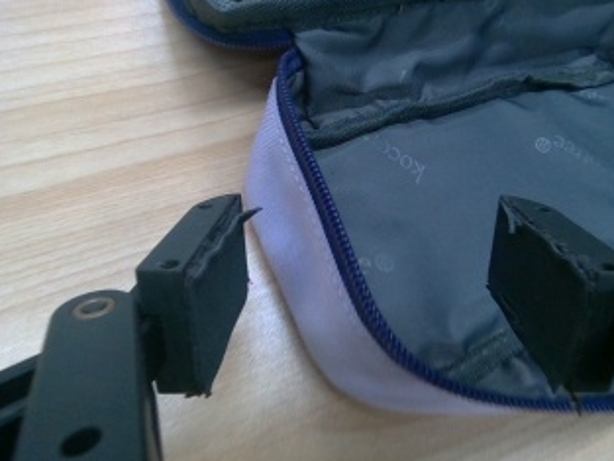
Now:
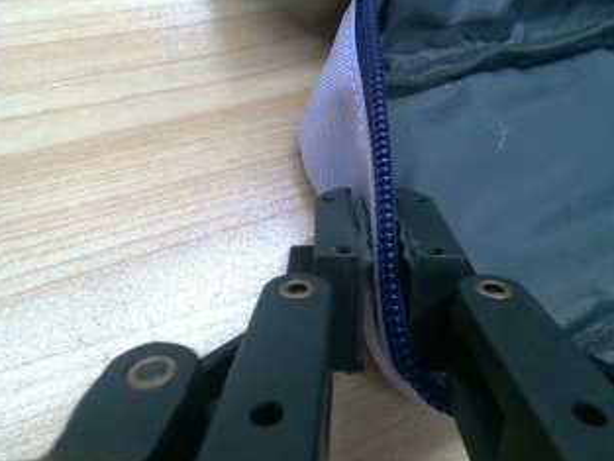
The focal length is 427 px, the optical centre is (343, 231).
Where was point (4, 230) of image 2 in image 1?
[25, 250]
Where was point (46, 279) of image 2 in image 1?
[58, 288]
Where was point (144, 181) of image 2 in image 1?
[135, 208]
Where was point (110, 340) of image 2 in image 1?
hidden
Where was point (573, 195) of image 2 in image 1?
[492, 209]
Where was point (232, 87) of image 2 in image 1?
[207, 130]
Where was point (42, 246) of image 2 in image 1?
[54, 262]
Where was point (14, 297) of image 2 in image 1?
[34, 302]
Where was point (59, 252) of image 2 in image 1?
[68, 266]
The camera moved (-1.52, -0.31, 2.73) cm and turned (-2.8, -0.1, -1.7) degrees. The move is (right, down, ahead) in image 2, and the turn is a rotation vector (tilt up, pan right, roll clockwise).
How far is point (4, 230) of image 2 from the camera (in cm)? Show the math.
In image 1: (25, 250)
Lens distortion: small
Corrected for the turn = (25, 250) rotated by (2.8, 0.1, 1.7) degrees = (26, 220)
Parallax in x = 26 − 4 = 22 px
Pixels from centre = 26 − 343 = -317 px
Depth = (focal length × move right − pixels from centre × move ahead) / parallax = (427 × (-1.52) − (-317) × 2.73) / 22 = (-649.04 − (-865.41)) / 22 = 216.37 / 22 = 9.8 cm
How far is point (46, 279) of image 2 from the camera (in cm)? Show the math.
In image 1: (58, 288)
Lens distortion: small
Corrected for the turn = (58, 288) rotated by (2.8, 0.1, 1.7) degrees = (59, 258)
Parallax in y = 258 − 279 = -21 px
Pixels from centre = 258 − 231 = 27 px
Depth = (focal length × move down − pixels from centre × move ahead) / parallax = (427 × (-0.31) − 27 × 2.73) / (-21) = (-132.37 − 73.71) / (-21) = -206.08 / (-21) = 9.8 cm
